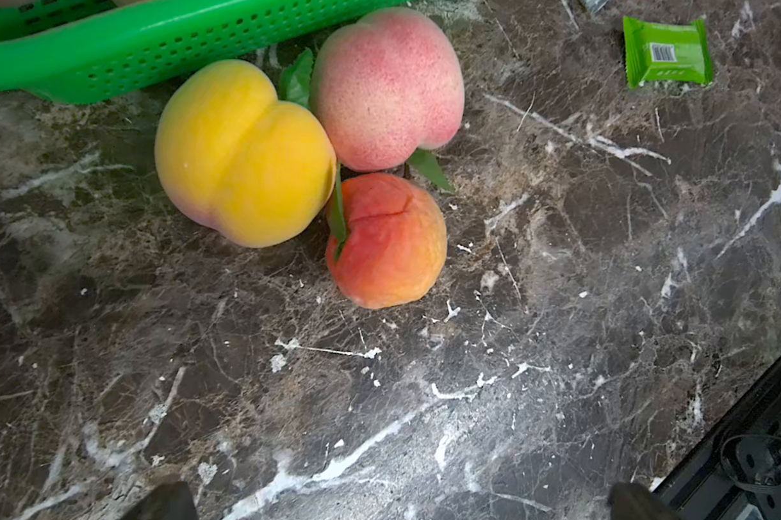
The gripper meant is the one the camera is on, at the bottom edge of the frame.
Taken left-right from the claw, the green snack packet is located 8.5 inches right.
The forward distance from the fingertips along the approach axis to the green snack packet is 12.6 inches.
